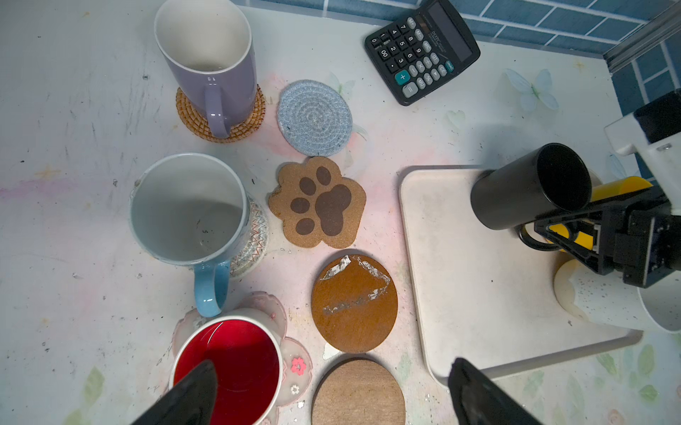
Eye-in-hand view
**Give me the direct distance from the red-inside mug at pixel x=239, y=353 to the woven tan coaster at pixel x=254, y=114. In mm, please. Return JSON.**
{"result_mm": 273}

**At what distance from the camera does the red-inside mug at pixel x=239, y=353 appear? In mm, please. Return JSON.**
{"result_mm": 257}

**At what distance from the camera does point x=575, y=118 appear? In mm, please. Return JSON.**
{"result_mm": 457}

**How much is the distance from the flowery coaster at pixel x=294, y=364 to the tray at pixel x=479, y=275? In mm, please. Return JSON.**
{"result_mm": 278}

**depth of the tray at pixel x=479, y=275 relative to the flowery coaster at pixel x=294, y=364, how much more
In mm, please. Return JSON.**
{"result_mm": 73}

